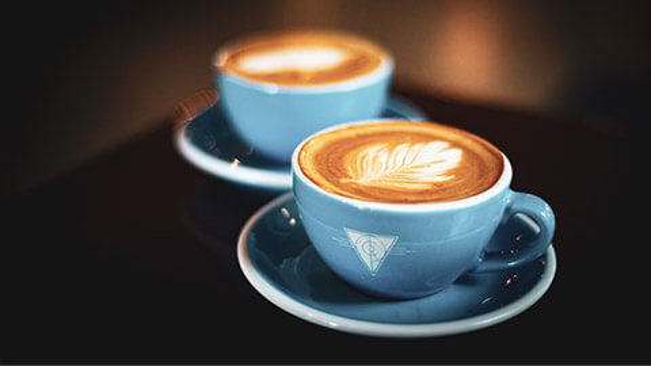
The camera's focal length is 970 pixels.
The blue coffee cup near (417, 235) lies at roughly 0.42 m from the camera.
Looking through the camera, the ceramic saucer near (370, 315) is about 0.45 m away.
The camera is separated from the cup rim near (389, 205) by 0.42 m.
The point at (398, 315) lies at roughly 0.45 m from the camera.
